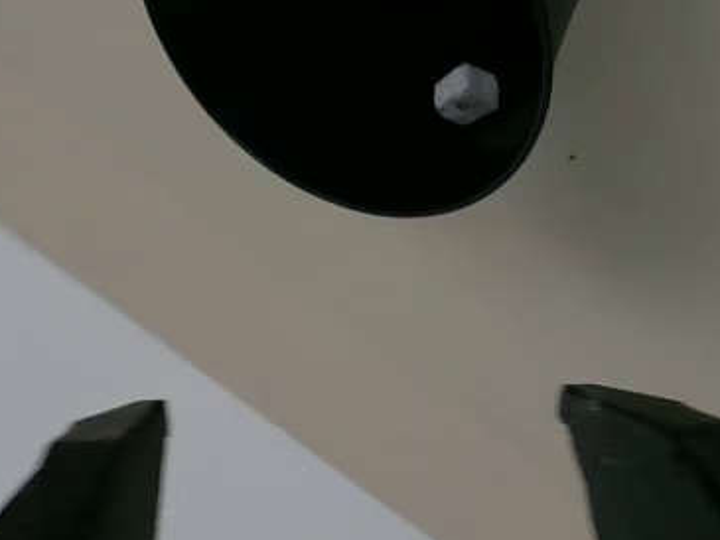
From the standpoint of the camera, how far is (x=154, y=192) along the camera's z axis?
42.5 centimetres

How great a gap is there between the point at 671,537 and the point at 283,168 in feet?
0.373

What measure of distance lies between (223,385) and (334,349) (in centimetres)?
14.2

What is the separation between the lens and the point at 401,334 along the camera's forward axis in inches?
16.30

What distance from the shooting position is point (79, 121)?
0.408 meters

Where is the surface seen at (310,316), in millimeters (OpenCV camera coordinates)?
(-29, 27, 441)

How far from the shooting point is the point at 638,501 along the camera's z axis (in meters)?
0.085

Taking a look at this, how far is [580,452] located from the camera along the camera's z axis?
10.3 cm

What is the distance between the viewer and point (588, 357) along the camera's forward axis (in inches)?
14.25

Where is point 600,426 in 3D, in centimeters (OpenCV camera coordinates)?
(2.9, 1.9, 9.6)

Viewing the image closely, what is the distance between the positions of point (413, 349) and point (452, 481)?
12.8 cm

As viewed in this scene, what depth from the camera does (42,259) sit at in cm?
55.1

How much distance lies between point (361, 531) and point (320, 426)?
0.091m

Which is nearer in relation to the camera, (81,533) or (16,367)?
(81,533)

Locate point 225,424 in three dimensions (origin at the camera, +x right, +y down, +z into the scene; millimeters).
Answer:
(-97, 113, 552)

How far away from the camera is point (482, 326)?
0.381 m

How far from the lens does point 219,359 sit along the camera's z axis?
1.748 feet

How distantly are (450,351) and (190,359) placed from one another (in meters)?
0.228

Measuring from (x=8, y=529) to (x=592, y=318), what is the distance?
30.8 cm

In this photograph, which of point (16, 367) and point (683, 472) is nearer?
point (683, 472)

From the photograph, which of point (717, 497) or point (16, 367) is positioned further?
point (16, 367)
